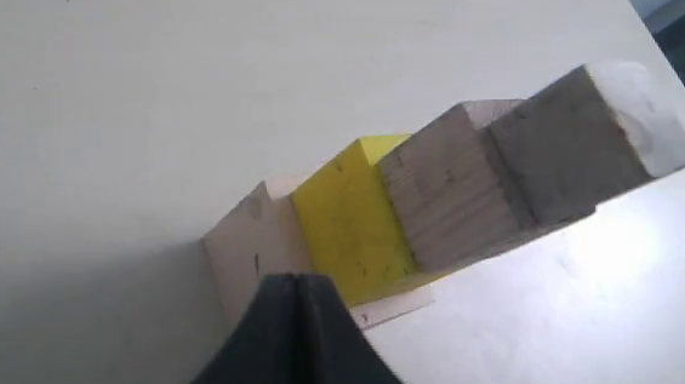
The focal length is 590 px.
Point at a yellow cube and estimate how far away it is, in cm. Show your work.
Position in the image: (354, 235)
Edges: (348, 147), (365, 301)
Span in pixels = √((365 - 348)² + (301 - 147)²) = 155 px
Actual span ≈ 6.5 cm
Distance = focal length × actual span / span in pixels = 590 × 6.5 / 155 = 24.7 cm
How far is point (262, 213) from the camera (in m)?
0.29
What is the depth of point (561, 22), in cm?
71.4
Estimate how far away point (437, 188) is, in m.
0.22
